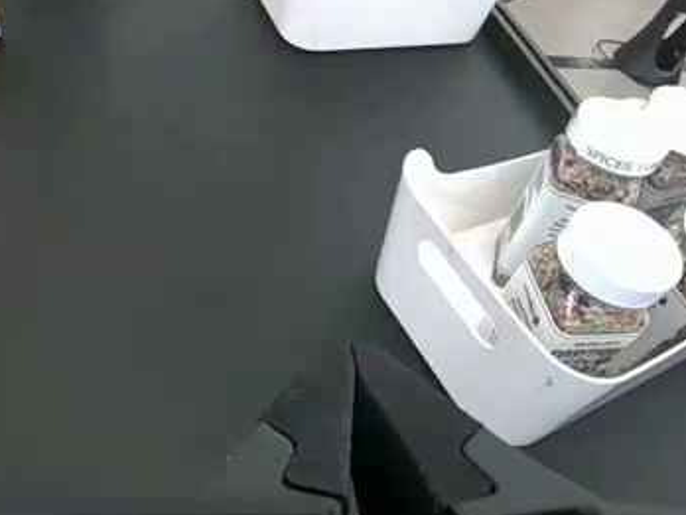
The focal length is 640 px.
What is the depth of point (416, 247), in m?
0.31
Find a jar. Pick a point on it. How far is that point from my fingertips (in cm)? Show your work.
Where the fingertips would meet: pixel (353, 365), depth ≈ 10.9 cm
Jar: pixel (586, 285), depth ≈ 24.6 cm
Ahead = object depth − fingertip depth = 24.6 − 10.9 = 13.7 cm
Right of the fingertips ≈ 10.3 cm
Down from the fingertips ≈ -0.7 cm
Distance = √(ahead² + right² + down²) = √(13.7² + 10.3² + (-0.7)²) = 17.2 cm
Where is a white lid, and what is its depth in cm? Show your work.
Position in the image: (619, 259)
Edge pixels: (576, 212), (659, 296)
Span in pixels = √((659 − 576)² + (296 − 212)²) = 118 px
True span ≈ 4.4 cm
Depth = focal length × true span / span in pixels = 640 × 4.4 / 118 = 23.9 cm
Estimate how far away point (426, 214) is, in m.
0.29
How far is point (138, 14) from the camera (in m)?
0.48
